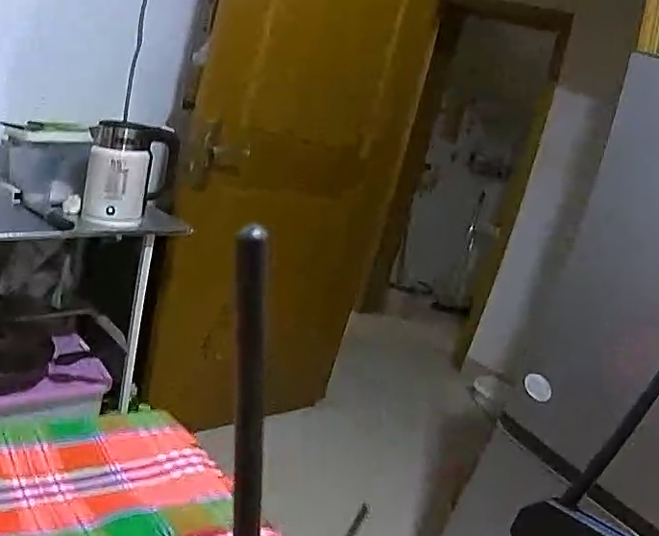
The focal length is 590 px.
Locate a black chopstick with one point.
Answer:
[250, 418]

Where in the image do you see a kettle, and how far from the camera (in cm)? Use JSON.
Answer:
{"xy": [125, 187], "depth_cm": 125.1}

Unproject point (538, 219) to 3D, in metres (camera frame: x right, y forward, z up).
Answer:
(1.030, 2.811, 0.275)

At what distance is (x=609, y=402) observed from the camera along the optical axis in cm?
96.5

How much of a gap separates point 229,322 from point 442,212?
2436 mm

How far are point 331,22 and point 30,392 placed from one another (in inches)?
50.43

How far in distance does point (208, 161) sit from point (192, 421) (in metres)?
0.82

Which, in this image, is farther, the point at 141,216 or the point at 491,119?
the point at 491,119

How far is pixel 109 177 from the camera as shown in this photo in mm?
1231

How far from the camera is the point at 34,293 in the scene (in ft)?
4.82

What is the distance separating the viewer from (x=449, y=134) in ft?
12.07

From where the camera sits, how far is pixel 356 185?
1.95 m

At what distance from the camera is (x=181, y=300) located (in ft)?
5.17

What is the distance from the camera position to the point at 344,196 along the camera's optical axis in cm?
192.3

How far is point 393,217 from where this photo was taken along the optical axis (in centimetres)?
346.5

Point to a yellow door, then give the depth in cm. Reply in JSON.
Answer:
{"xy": [307, 130], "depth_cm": 170.6}

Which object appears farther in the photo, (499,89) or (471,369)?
(499,89)

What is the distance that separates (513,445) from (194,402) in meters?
1.03

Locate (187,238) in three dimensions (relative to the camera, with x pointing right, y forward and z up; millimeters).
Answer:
(-366, 1524, 82)

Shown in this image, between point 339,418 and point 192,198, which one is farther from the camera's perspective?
point 339,418
